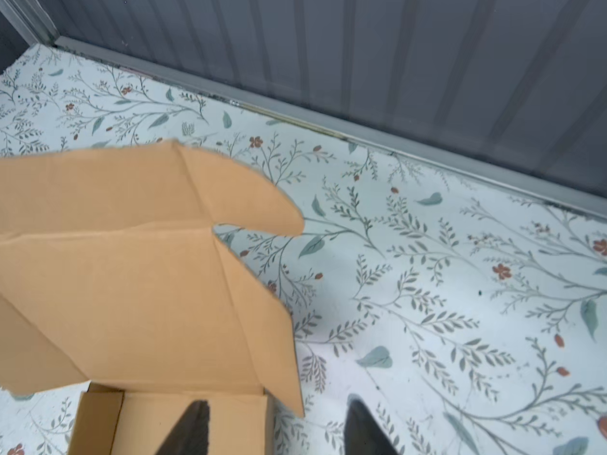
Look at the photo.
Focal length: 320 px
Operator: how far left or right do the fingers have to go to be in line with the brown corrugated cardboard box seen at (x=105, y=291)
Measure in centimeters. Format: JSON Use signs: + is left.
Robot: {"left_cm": 10.1}
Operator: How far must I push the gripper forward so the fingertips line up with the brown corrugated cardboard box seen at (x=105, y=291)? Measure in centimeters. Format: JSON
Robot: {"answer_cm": 9.0}
